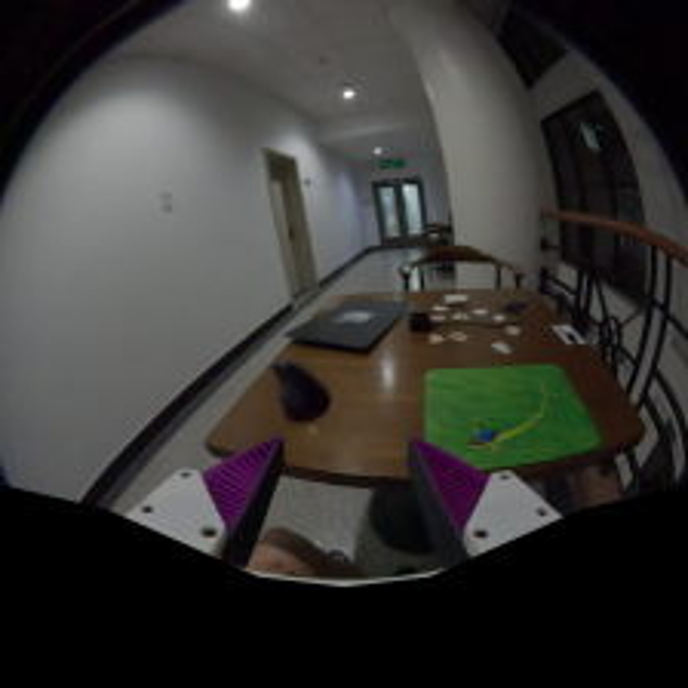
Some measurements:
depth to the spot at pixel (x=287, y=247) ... 345.7 cm.
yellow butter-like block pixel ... Not found.
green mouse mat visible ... 1.
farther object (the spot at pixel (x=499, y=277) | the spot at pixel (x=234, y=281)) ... The spot at pixel (x=234, y=281).
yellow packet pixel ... Not in frame.
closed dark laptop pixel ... (x=348, y=324)
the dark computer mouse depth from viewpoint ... 37.9 cm.
